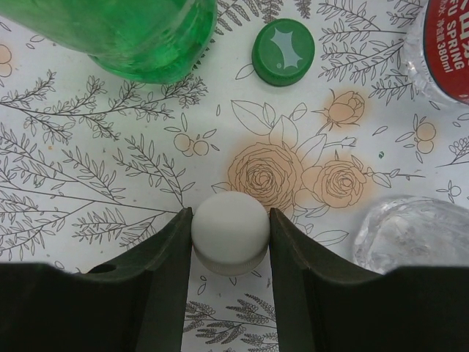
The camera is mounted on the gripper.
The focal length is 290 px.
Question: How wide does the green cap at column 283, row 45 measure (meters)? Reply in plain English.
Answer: The green cap at column 283, row 45 measures 0.028 m across.

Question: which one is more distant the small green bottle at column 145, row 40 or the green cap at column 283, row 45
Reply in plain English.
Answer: Of the small green bottle at column 145, row 40 and the green cap at column 283, row 45, the more distant from the viewpoint is the green cap.

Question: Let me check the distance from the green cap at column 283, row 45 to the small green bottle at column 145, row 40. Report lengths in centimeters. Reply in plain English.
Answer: Going straight from the green cap at column 283, row 45 to the small green bottle at column 145, row 40 covers 7.3 cm.

